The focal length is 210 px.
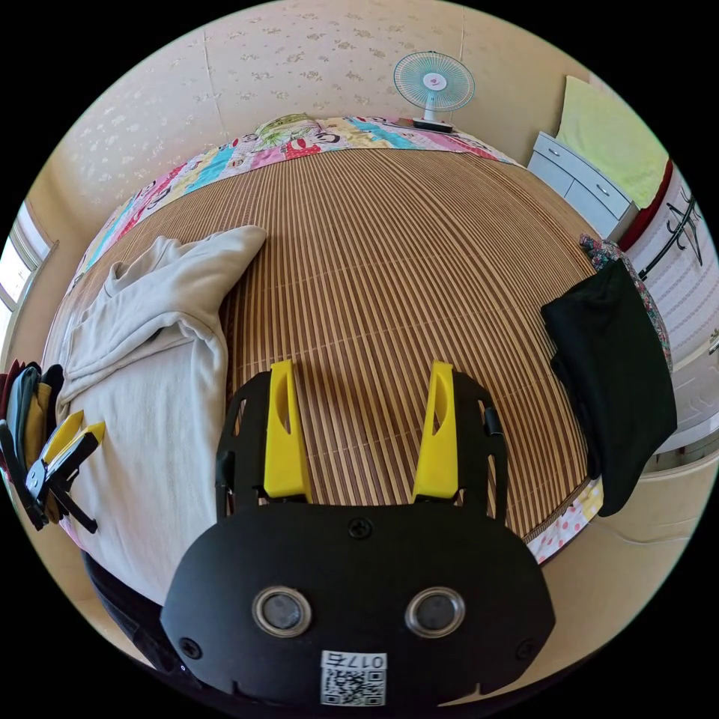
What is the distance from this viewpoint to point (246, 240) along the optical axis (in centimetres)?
21.6

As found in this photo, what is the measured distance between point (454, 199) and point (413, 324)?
32.0 centimetres

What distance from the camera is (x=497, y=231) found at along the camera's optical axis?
0.889 ft

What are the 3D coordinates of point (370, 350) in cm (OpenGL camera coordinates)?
(1.0, 1.4, -18.8)

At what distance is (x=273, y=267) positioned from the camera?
0.232 metres

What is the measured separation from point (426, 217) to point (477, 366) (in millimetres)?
248

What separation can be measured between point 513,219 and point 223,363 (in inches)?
20.91

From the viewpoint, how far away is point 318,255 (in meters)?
0.235

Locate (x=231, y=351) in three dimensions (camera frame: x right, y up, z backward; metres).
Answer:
(-0.127, 0.014, -0.188)

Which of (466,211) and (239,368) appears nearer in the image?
(239,368)

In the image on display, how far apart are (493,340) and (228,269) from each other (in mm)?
294

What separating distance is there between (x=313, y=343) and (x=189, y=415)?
0.148 m

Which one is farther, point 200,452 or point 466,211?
point 466,211

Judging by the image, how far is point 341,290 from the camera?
0.215 m

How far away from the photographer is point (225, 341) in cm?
19.1

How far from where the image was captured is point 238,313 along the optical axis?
0.670 ft

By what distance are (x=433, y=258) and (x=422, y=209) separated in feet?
0.429

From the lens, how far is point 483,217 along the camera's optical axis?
0.934 ft

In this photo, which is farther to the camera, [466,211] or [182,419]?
[466,211]

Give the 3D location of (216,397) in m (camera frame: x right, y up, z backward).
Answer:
(-0.128, -0.028, -0.162)

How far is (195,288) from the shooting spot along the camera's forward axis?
0.163 meters
